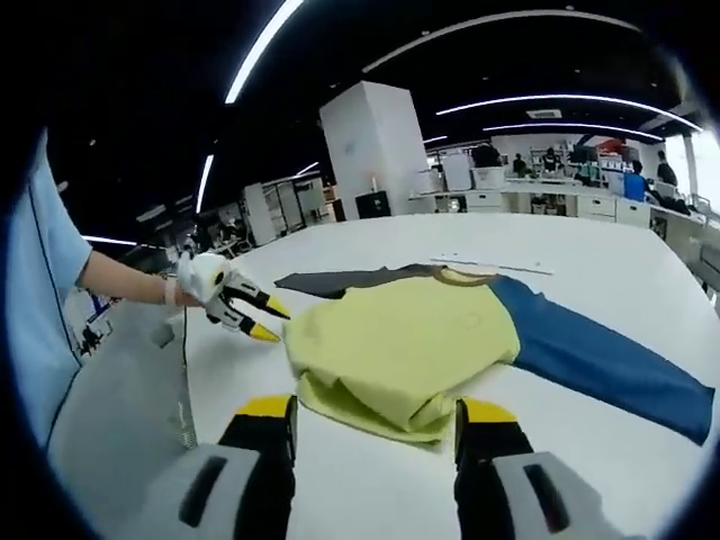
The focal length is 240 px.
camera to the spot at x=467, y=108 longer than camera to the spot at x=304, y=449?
yes
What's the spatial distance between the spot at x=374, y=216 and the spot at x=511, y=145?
16.9 feet
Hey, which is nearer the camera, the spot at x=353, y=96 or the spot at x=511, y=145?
the spot at x=353, y=96
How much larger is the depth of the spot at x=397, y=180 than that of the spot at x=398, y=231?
6.0 feet
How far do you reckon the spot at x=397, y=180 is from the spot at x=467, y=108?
10.4 feet
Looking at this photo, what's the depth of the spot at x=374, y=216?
9.2 feet
